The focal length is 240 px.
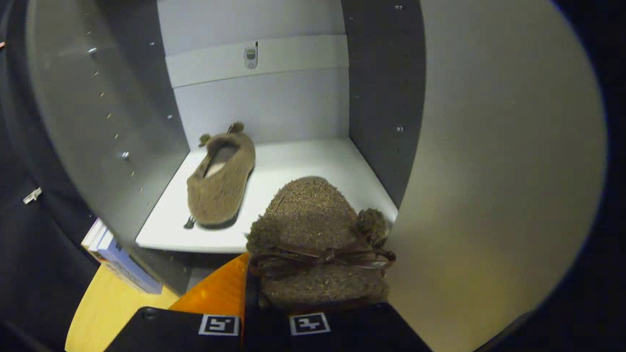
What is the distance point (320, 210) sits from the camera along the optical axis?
0.152 meters

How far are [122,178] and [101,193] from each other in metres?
0.047

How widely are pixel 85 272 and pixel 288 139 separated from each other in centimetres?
105.0

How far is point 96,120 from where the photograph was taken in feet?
0.570

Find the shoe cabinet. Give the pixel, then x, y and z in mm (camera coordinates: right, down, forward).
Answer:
(101, 101), at (-240, -94, 179)

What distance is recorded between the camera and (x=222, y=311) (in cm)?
7.9

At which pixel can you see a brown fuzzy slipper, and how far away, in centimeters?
(220,177), 27.2 centimeters

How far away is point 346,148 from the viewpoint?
45.5 cm

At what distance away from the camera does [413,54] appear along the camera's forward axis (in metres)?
0.203

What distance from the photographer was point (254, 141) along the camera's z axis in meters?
0.484

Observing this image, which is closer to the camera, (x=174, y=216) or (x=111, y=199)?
(x=111, y=199)

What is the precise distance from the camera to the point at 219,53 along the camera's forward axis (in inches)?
13.96

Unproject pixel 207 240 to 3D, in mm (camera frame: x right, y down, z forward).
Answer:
(-122, 92, 255)

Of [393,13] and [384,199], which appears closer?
[393,13]

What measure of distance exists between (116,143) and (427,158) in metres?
0.349

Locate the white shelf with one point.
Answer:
(303, 163)

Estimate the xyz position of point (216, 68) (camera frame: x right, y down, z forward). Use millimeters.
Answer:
(-171, -229, 371)

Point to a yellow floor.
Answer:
(101,319)

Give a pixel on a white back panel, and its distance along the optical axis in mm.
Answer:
(252, 0), 298 mm

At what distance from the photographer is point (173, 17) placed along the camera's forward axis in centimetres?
28.5

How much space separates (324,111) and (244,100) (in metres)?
0.161

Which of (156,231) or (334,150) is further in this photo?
(334,150)

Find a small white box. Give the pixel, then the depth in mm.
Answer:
[115, 253], 324 mm
